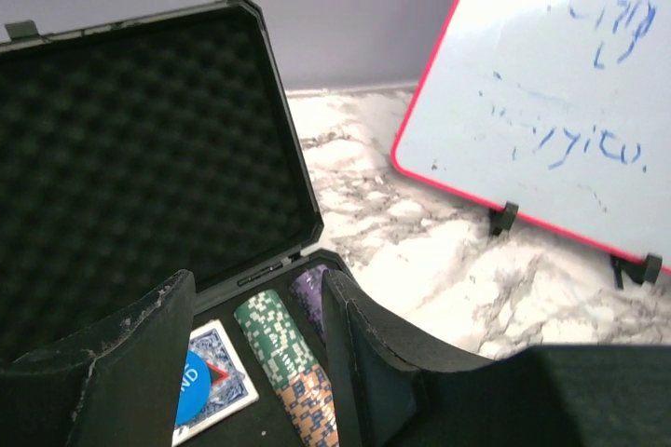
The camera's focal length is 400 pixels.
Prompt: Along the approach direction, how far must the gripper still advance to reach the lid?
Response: 146 mm.

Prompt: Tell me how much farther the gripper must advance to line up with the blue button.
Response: 11 mm.

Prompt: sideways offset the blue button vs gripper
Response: Left by 49 mm.

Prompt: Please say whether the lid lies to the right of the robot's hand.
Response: Nope.

